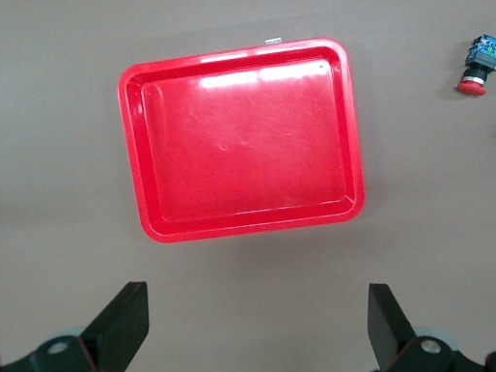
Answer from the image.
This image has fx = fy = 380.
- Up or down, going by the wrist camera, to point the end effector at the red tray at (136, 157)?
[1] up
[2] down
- [1] up
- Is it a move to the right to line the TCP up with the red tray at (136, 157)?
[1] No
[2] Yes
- [1] No
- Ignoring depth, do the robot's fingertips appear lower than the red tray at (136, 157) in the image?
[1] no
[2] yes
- [2] yes
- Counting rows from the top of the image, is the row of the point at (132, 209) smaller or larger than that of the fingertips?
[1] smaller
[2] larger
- [1] smaller
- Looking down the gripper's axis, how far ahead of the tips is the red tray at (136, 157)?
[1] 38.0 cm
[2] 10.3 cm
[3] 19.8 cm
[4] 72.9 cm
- [1] 38.0 cm
